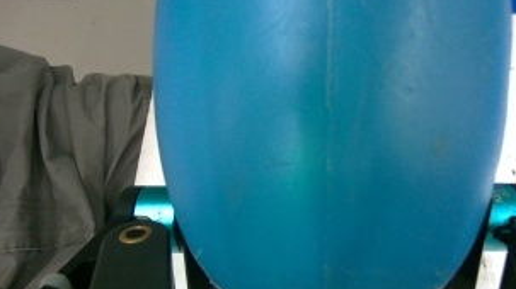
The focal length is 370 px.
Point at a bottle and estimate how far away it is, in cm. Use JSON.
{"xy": [332, 46], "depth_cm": 4.7}
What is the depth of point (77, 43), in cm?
112.2
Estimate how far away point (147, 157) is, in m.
0.303
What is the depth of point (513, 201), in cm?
7.4
